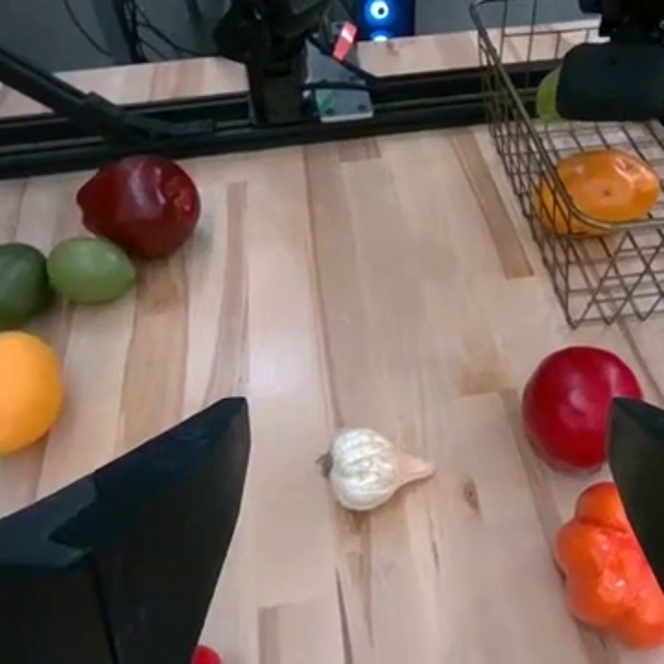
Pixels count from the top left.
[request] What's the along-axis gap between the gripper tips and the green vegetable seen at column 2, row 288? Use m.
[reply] 0.294 m
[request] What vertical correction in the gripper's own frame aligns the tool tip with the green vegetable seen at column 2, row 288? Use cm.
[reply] 6.3 cm down
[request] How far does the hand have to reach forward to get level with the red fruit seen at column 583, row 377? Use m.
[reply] 0.208 m
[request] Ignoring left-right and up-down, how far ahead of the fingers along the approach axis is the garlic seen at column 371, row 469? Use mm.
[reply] 182 mm
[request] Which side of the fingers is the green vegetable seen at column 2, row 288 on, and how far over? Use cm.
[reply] 27.3 cm to the left
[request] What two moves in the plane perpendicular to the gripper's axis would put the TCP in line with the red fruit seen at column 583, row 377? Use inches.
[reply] 3.9 in to the right / 3.5 in down
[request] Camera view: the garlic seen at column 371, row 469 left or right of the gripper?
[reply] left
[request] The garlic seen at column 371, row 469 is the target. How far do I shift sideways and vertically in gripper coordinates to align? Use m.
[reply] 0.018 m to the left / 0.131 m down
